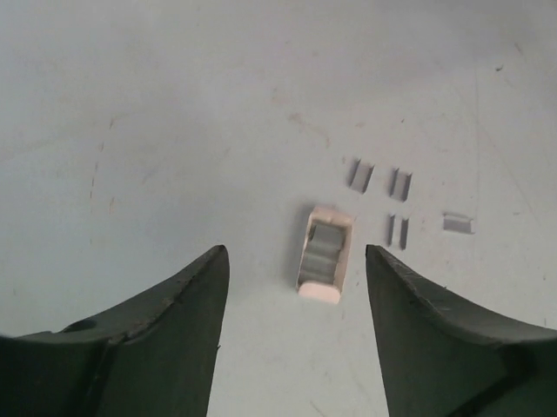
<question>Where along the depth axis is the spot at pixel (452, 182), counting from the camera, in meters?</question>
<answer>0.319 meters</answer>
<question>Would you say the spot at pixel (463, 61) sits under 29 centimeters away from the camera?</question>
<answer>no</answer>
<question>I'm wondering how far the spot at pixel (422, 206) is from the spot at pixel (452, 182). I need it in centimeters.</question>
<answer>4.2 centimeters</answer>
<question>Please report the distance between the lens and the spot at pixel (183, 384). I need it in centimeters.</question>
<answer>9.4 centimeters</answer>
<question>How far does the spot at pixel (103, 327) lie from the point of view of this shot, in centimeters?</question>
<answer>7.3 centimeters</answer>
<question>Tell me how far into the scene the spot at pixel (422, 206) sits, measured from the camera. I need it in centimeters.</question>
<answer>30.5 centimeters</answer>
